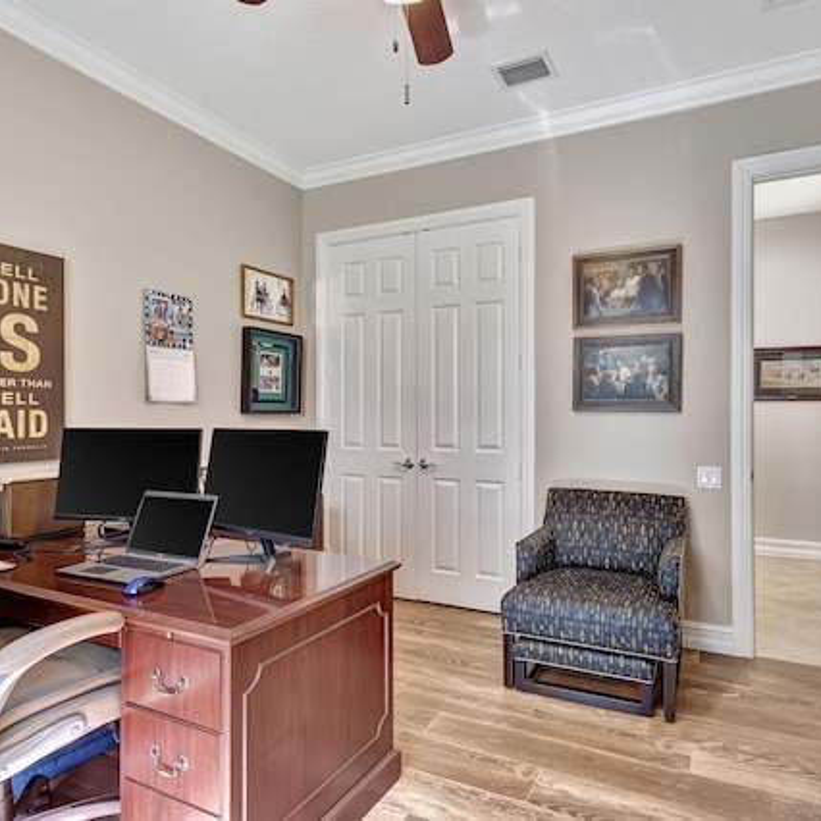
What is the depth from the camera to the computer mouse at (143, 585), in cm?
171.2
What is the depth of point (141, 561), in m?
1.984
